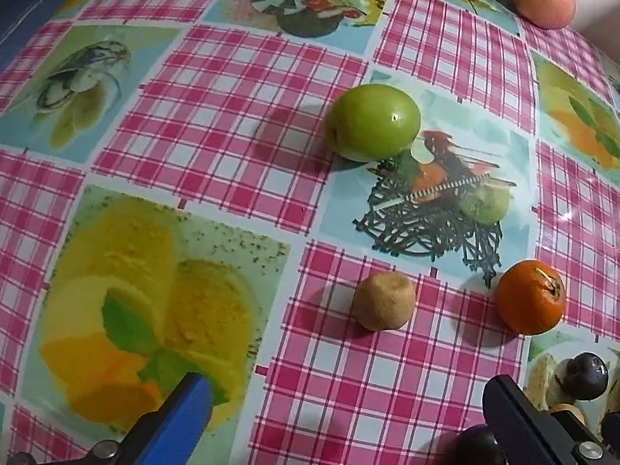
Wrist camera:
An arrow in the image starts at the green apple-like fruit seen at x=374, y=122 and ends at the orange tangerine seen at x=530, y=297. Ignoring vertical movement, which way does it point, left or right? right
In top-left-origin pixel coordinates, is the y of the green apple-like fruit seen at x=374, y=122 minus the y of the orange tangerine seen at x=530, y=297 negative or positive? negative
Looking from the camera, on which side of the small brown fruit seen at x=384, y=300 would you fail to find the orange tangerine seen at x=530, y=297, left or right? left
